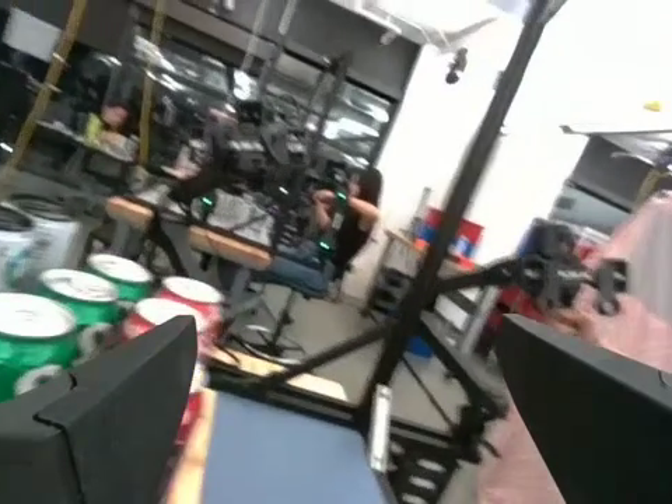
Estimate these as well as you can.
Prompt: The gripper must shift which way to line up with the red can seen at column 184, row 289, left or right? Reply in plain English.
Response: In the photo, the red can seen at column 184, row 289 is found to the left of the gripper.

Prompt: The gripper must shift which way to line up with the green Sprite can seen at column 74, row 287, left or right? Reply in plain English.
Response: In the photo, the green Sprite can seen at column 74, row 287 is found to the left of the gripper.

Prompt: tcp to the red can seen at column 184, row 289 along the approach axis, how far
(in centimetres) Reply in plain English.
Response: Along the tool axis, the red can seen at column 184, row 289 sits beyond the tool tip by 28.4 centimetres.

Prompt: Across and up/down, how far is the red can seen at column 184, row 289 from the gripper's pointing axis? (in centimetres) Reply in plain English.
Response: In the gripper's frame, pointing the fingers straight at the red can seen at column 184, row 289 calls for a shift of 12.2 centimetres left and 11.4 centimetres down.

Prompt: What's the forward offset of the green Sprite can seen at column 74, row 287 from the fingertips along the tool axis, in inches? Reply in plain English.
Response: Projected onto the approach axis, the distance from the fingertips to the green Sprite can seen at column 74, row 287 comes to 8.1 inches.

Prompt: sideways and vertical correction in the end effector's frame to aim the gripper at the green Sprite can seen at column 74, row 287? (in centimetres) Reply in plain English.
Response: The sideways and vertical offset from the gripper's axis to the green Sprite can seen at column 74, row 287 is 18.0 centimetres left and 7.9 centimetres down.

